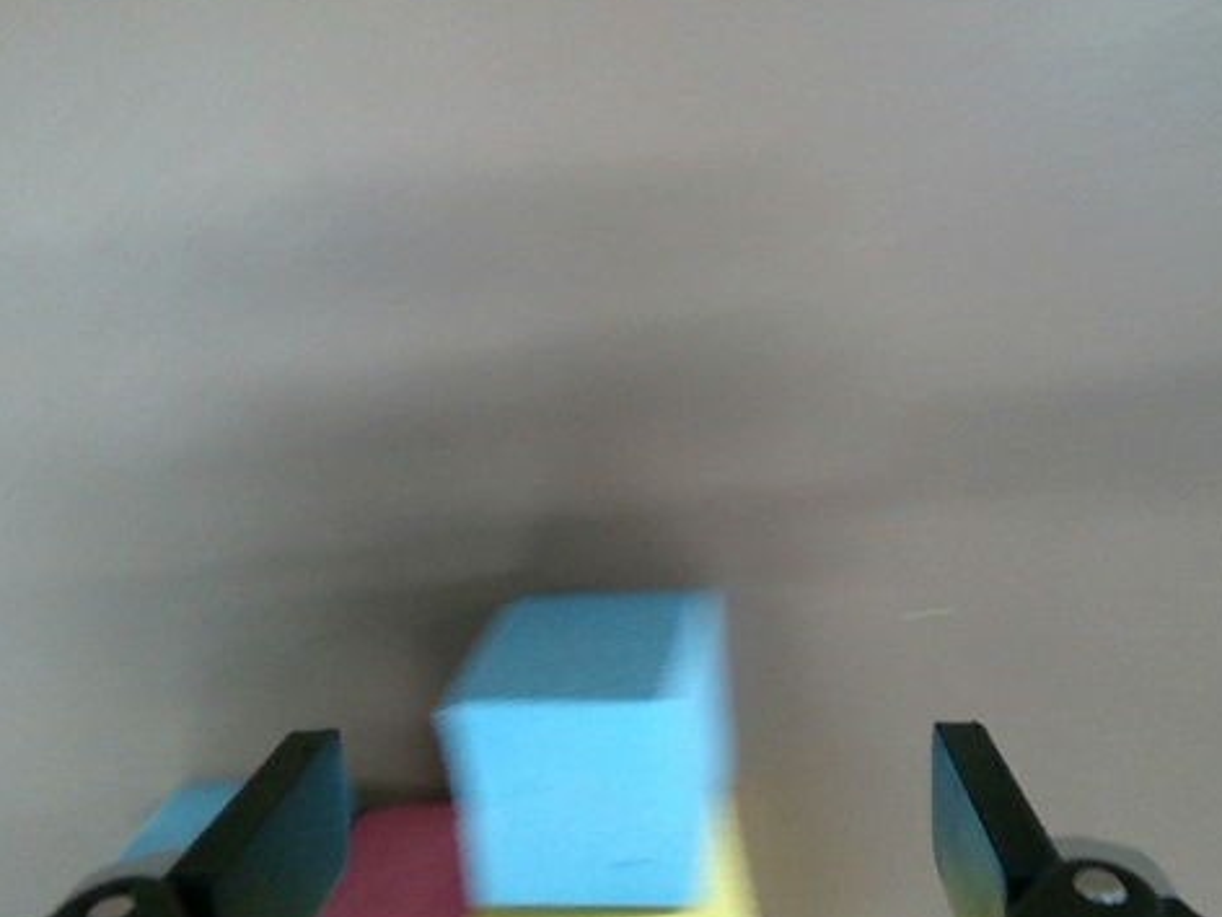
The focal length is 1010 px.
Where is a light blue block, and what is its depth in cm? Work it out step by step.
Position in the image: (586, 726)
Edge pixels: (583, 594), (583, 905)
Span in pixels = 905 − 594 = 311 px
True span ≈ 8.2 cm
Distance = focal length × true span ÷ span in pixels = 1010 × 8.2 ÷ 311 = 26.6 cm
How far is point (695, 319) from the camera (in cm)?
27.8
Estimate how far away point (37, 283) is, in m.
0.298
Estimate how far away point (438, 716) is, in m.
0.318
